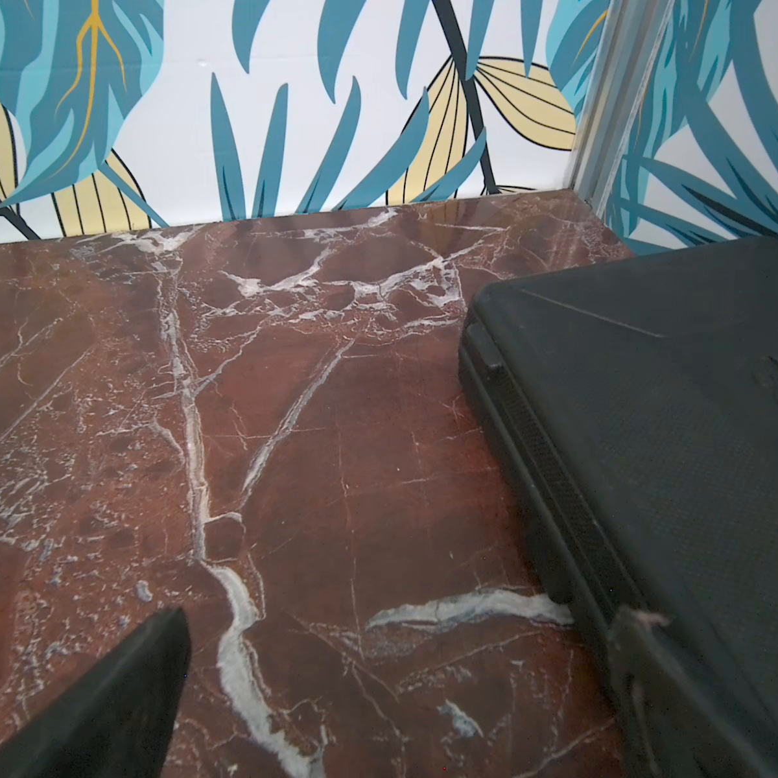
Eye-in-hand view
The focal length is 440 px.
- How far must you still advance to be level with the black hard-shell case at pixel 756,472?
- around 5.9cm
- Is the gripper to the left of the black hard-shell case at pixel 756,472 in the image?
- yes
